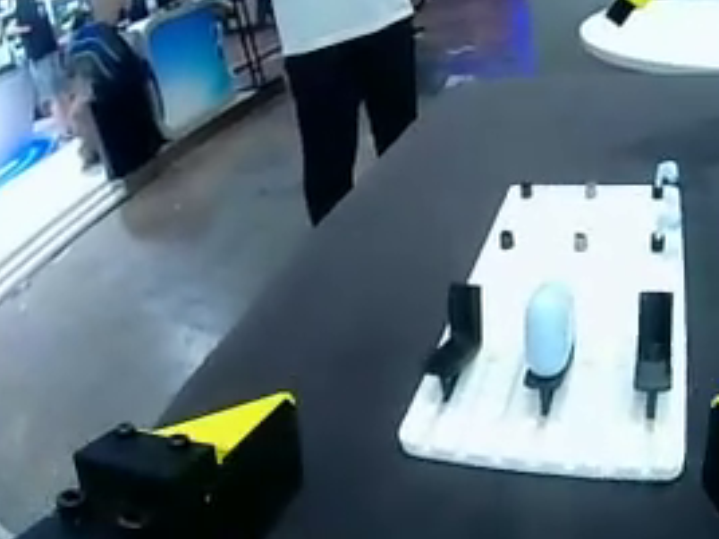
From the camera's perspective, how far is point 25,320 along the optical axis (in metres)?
2.111

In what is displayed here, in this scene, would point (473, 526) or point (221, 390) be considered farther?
point (221, 390)

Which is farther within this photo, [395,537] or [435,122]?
[435,122]

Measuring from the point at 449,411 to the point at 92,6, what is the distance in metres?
4.518

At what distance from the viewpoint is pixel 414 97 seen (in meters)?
1.452

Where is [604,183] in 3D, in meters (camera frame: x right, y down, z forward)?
(0.227, -0.078, 0.486)

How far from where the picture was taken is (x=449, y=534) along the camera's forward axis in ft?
0.825

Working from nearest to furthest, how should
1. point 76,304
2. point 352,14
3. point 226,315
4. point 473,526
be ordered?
point 473,526, point 352,14, point 226,315, point 76,304

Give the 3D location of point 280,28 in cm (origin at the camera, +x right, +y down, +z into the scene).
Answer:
(-21.4, -57.0, 127.8)

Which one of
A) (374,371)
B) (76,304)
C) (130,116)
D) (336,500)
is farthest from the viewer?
(130,116)

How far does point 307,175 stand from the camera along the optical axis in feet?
4.907

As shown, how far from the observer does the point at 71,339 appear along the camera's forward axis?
1.908m

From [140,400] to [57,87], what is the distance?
2.950 metres

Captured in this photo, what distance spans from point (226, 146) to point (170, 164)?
1.191 feet

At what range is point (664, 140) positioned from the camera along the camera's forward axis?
52.3 centimetres

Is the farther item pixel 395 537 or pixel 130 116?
pixel 130 116

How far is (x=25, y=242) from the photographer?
249.1 centimetres

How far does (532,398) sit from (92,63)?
3.005 m

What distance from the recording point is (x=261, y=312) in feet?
1.498

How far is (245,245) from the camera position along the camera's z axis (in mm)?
2137

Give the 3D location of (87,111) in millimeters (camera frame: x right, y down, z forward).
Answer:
(-1540, -787, 2771)

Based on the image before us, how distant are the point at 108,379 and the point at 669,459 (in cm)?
173.9

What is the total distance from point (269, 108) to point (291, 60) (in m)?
2.509
